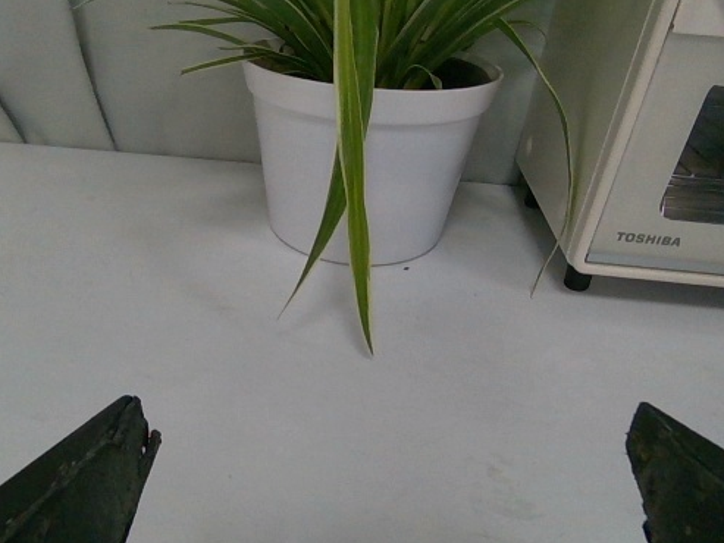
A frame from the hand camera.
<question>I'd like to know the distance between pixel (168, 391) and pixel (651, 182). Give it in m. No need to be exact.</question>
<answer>0.30 metres.</answer>
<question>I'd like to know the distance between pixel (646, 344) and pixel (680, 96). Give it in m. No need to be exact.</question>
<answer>0.15 metres.</answer>
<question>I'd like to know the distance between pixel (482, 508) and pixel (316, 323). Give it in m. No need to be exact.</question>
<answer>0.15 metres.</answer>
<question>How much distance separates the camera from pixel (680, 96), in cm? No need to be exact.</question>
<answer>33 centimetres.</answer>
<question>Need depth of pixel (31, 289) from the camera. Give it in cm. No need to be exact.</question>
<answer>37 centimetres.</answer>
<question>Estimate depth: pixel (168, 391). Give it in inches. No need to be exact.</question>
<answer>12 inches.</answer>
